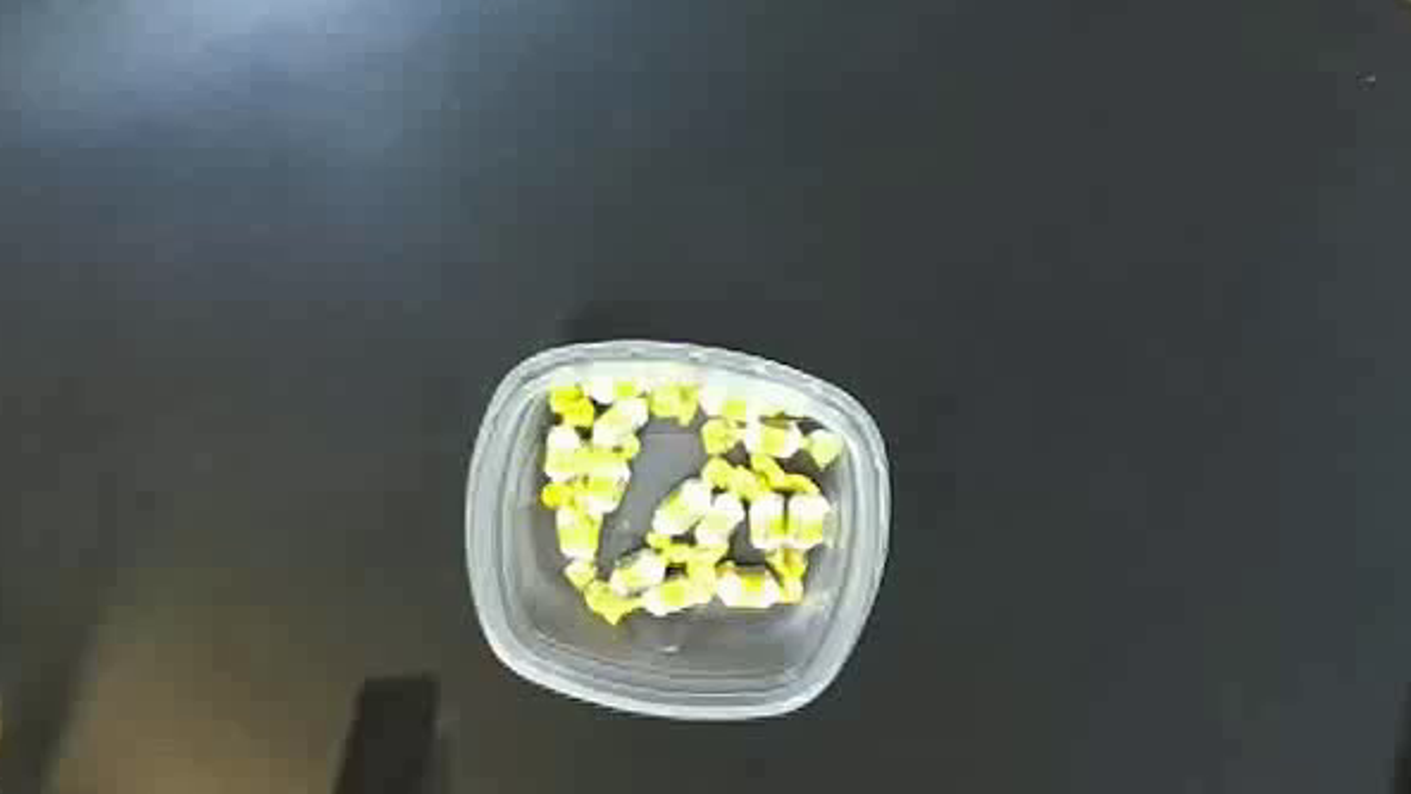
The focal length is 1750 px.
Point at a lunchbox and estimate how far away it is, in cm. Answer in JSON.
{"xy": [673, 652], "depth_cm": 80.4}
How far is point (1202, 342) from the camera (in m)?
0.709
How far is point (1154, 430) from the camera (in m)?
0.732
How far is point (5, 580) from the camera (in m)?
0.840
